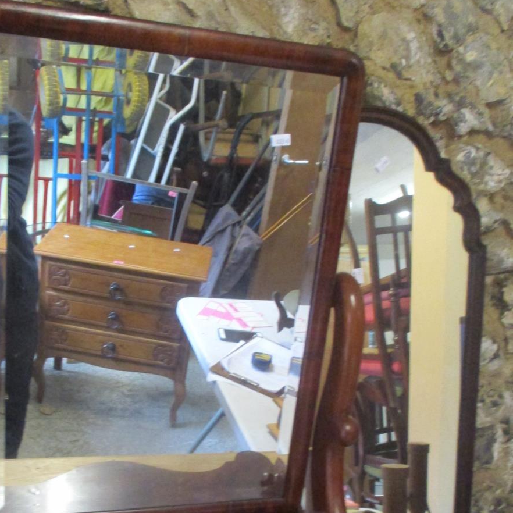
1. Please report the distance between the lens and the arched mirror at 413,350. (in meters)
1.35 m
